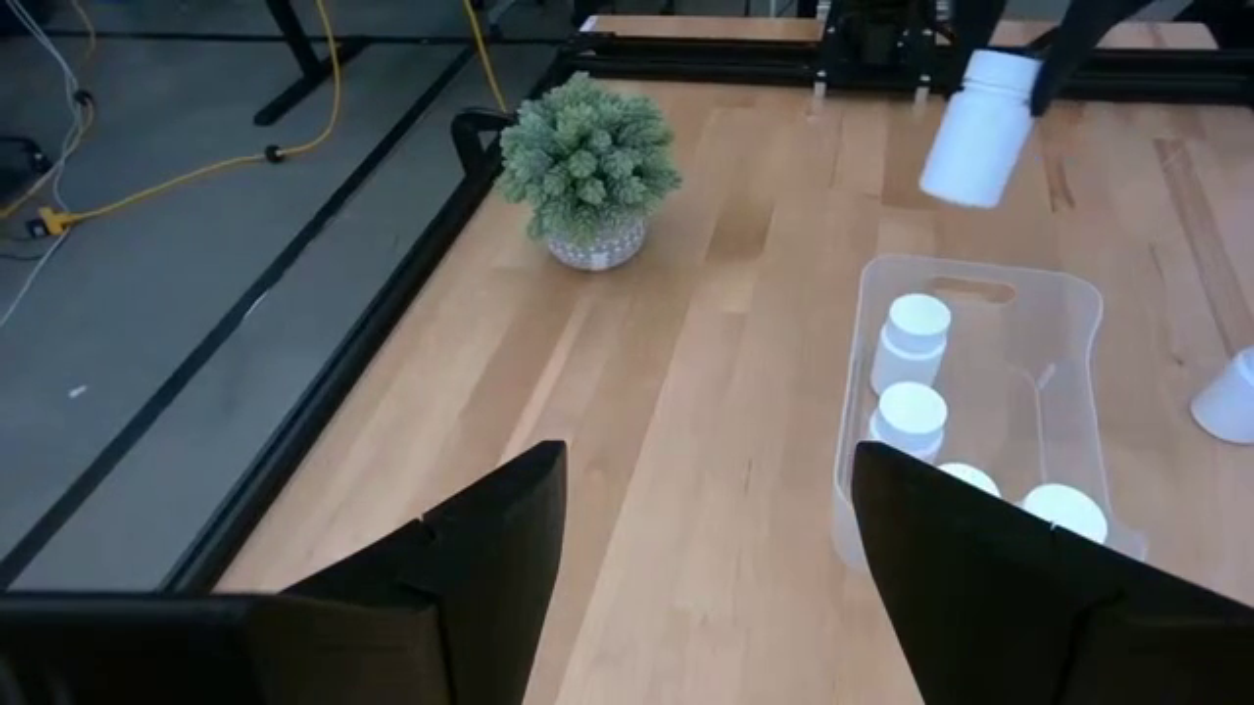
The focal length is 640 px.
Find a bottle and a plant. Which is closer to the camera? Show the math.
Bottle: pixel (986, 126), depth ≈ 32.4 cm
Plant: pixel (584, 147), depth ≈ 48.7 cm
Comparison: 32.4 < 48.7
Answer: bottle
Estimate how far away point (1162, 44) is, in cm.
70.0
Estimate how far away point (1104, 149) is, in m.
0.613
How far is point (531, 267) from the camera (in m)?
0.592
